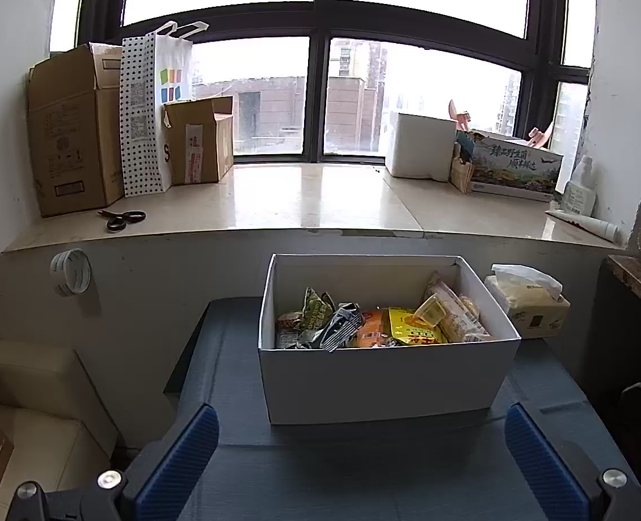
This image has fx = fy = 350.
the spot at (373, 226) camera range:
59 centimetres
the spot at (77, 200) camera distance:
69 centimetres
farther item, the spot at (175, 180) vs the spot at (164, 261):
The spot at (175, 180)
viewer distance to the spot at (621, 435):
69 centimetres
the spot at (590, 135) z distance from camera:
71 centimetres
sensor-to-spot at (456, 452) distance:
34 centimetres
